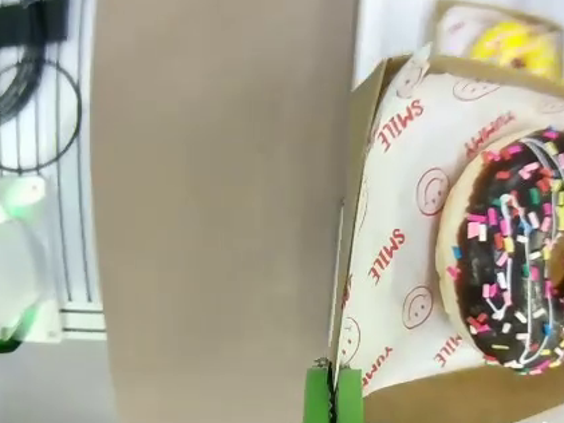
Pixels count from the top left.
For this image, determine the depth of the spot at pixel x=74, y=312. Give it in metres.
approx. 0.640 m

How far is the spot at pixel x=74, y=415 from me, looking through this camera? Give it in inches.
approx. 59.7 in

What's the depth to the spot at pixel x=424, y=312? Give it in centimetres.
approx. 16.5 cm

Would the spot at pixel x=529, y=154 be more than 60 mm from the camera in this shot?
yes

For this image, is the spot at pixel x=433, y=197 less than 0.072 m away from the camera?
no

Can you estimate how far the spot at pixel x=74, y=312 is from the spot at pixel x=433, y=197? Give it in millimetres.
approx. 615 mm

